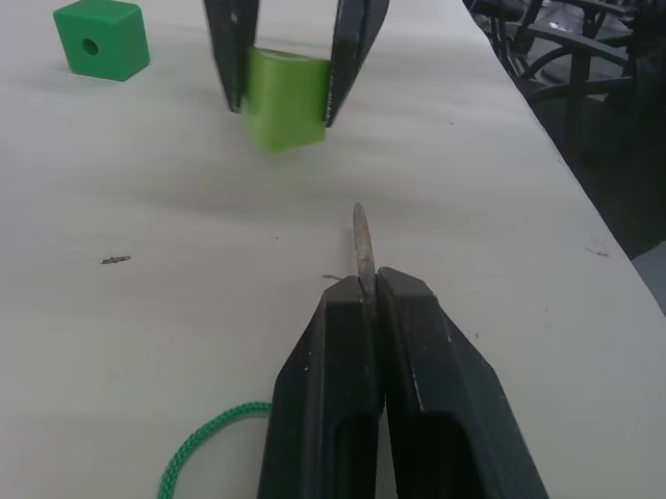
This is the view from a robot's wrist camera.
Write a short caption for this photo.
Robot grippers working over a white table

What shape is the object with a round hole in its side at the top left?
A cube

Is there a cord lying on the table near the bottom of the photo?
Yes, a cord lies on the table near the bottom.

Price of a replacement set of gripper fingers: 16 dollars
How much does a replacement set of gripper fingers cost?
A replacement set of gripper fingers costs 16 dollars.

From where this photo was taken, how far away is the darker green block seen at (99, 40) (centimeters)? Tell me briefly.
19 cm or so.

